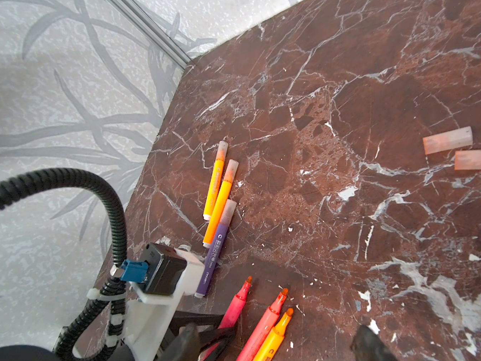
What's the spacing between the jaw tips and the orange pen near (229, 176)? Roughly is fine.
Answer:
Around 30cm.
How far ahead of the fingertips, along the approach axis, is the purple pen near (224, 224)? Roughly is fine.
Answer:
Around 23cm.
tool tip to the red pen near (271, 314), distance please
Roughly is fine.
Answer:
Around 17cm.
Please report the left/right offset of the purple pen near (224, 224) from the gripper. Roughly is fine.
Answer:
Left 7cm.
